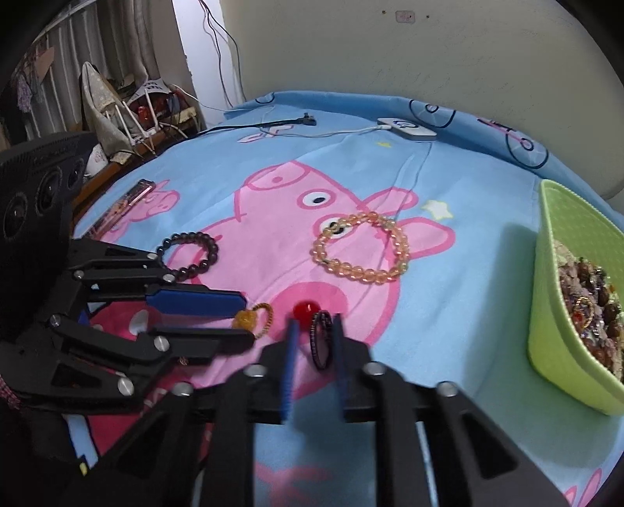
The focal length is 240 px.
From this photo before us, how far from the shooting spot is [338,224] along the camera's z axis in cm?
17.7

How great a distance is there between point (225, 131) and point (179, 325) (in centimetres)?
44.1

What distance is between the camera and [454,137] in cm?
26.9

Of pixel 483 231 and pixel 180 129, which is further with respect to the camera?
pixel 180 129

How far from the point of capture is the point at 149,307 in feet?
0.498

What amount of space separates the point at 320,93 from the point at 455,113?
0.284m

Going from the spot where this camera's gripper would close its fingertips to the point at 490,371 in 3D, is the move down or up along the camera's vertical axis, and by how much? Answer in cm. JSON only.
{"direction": "down", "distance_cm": 1.9}

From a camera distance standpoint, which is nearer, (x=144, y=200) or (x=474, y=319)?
(x=474, y=319)

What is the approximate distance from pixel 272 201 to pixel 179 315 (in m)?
0.130

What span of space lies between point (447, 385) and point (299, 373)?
0.072 m

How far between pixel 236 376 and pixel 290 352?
0.026 m

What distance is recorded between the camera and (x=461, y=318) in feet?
0.377

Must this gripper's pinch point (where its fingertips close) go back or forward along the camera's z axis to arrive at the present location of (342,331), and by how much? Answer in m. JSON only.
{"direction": "back", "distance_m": 0.023}

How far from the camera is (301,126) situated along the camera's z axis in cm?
36.7

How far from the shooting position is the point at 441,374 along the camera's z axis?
9.8 centimetres

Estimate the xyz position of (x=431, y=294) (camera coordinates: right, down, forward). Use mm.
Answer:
(70, 17, 129)

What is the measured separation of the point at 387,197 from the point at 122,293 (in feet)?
0.696

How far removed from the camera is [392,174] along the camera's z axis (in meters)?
0.221

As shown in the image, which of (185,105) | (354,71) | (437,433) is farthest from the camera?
(185,105)

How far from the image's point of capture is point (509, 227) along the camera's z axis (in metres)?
0.155

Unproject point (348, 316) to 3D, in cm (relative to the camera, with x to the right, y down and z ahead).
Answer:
(1.9, 2.8, 12.9)

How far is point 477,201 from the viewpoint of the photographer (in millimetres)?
181

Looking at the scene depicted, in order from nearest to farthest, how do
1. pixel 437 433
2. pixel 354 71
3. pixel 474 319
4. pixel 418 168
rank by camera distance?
pixel 437 433
pixel 474 319
pixel 418 168
pixel 354 71

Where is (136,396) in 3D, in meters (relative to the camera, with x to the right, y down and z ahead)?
(-0.068, 0.050, 0.062)

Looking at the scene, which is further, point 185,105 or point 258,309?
point 185,105

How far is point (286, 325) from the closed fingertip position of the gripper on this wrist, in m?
0.017

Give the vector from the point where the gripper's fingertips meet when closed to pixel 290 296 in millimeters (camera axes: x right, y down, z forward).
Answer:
(-15, -18, 14)
